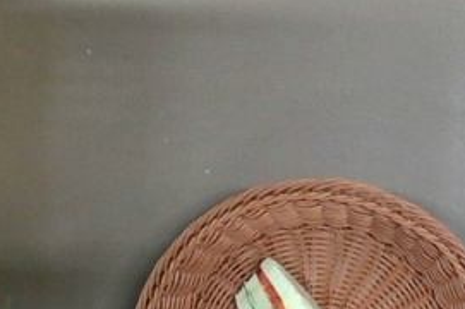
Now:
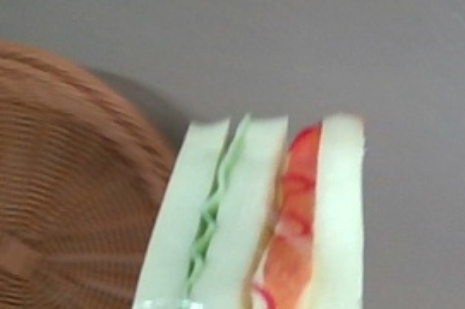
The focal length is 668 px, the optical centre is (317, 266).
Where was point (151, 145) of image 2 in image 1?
[444, 240]
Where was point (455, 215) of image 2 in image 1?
out of view
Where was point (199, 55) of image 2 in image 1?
[445, 163]
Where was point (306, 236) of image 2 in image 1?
out of view
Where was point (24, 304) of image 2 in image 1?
out of view
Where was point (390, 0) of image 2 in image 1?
out of view
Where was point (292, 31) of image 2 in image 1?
out of view
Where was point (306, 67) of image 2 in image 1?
out of view
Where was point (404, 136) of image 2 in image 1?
out of view
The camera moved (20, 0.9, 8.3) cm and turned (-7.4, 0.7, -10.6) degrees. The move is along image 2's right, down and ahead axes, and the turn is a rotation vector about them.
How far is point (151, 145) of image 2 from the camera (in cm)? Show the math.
Same point in image 1: (444, 240)
Lens distortion: small
With the camera's turn undone = (444, 240) rotated by (7.4, -0.7, 10.6) degrees = (448, 177)
Parallax in x = 448 - 151 = 297 px
Pixels from centre = 448 - 317 = 131 px
Depth = (focal length * move right - pixels from centre * move ahead) / parallax = (668 * 20 - 131 * 8.3) / 297 = (13360 - 1087.3) / 297 = 12272.7 / 297 = 41.3 cm
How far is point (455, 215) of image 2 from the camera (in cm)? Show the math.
Same point in image 1: out of view, so can't triangulate
Estimated depth ~ 46.9 cm
